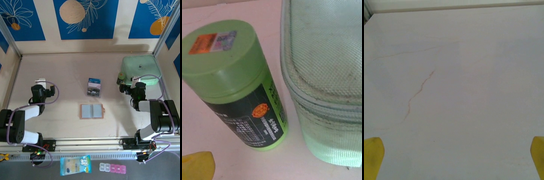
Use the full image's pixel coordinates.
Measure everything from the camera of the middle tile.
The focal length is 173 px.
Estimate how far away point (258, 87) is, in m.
0.107
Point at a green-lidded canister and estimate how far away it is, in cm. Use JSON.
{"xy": [236, 86], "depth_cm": 9.5}
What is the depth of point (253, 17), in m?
0.324
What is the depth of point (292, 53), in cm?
10.6
